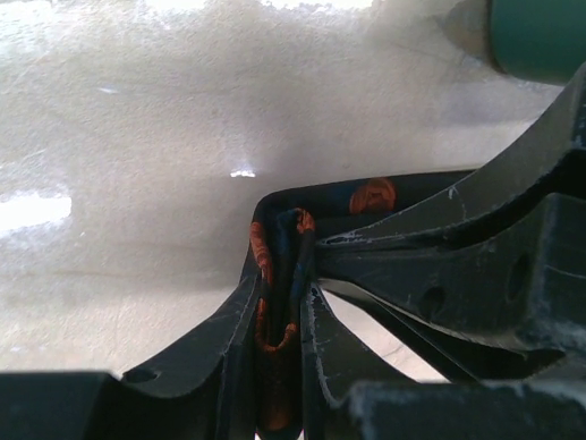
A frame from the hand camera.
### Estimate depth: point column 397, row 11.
About 17.3 cm.

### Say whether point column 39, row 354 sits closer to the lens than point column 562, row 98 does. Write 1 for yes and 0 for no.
0

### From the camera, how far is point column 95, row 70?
Close to 14.8 cm.

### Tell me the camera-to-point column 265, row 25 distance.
I'd say 15.9 cm.

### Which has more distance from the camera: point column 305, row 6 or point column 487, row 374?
Point column 305, row 6, by depth.

